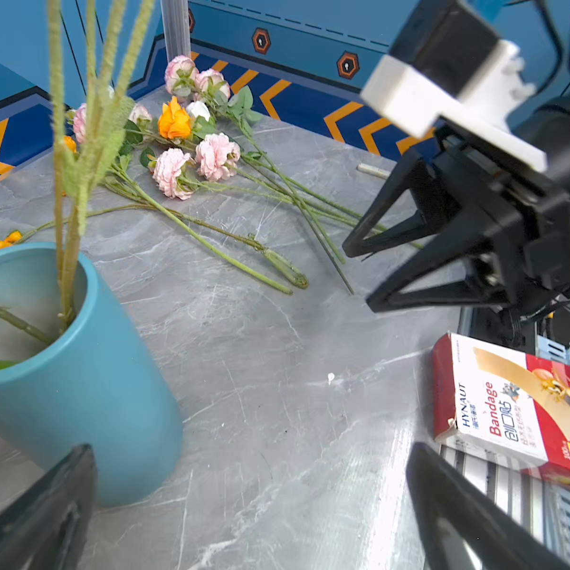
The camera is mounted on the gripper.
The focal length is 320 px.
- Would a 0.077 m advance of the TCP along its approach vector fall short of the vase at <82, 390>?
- No
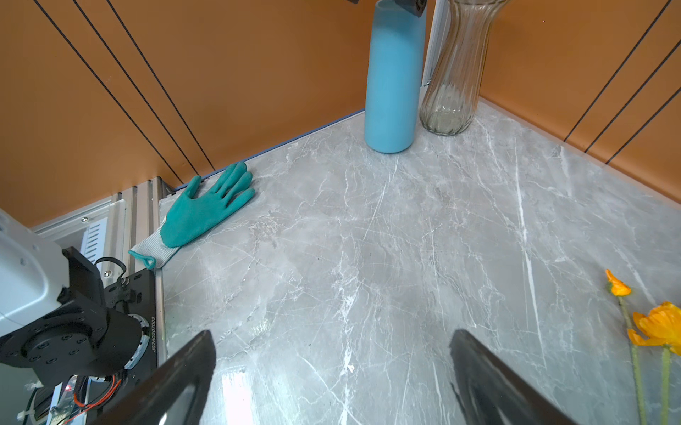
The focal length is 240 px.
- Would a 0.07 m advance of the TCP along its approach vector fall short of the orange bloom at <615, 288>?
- Yes
